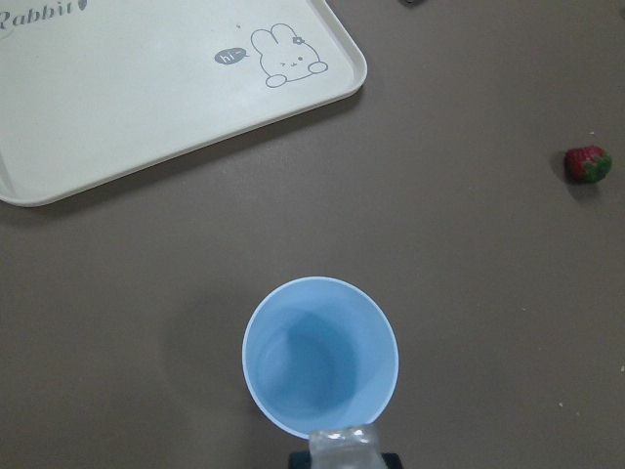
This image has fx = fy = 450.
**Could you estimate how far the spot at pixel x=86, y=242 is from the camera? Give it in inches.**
~12.0 inches

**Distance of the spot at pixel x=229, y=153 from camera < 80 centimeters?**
yes

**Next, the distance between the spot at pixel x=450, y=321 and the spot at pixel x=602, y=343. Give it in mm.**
~120 millimeters

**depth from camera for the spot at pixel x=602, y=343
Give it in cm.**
~33.8 centimeters

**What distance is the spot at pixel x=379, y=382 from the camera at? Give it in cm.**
~23.1 centimeters

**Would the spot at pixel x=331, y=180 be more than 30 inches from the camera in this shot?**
no

